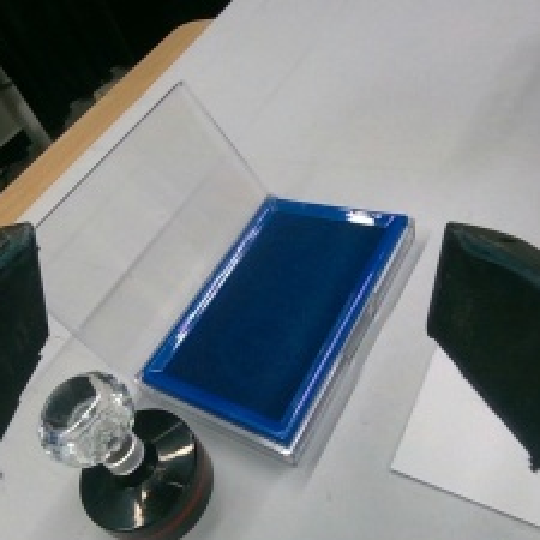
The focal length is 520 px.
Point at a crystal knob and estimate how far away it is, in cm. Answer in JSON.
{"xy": [85, 428], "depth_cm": 17.0}
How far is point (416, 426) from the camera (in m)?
0.205
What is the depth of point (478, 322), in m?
0.092
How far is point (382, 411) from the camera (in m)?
0.215
